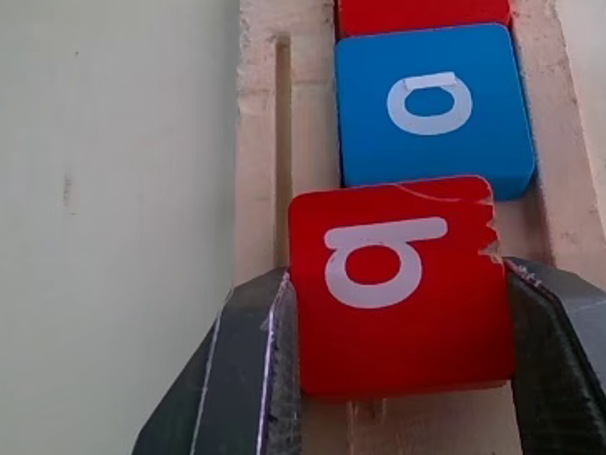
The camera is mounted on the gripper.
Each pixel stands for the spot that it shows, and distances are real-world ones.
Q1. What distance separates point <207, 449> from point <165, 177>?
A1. ~7.1 centimetres.

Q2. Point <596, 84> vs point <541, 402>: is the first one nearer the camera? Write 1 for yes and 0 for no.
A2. 0

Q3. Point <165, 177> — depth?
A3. ~12.4 centimetres.

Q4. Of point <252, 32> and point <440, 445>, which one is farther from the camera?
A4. Point <252, 32>.

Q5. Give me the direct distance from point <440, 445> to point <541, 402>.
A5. ~2.5 centimetres.

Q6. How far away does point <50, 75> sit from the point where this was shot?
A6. ~13.9 centimetres.

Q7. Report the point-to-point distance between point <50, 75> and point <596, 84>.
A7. ~10.8 centimetres.

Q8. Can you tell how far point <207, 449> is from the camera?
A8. ~6.1 centimetres.

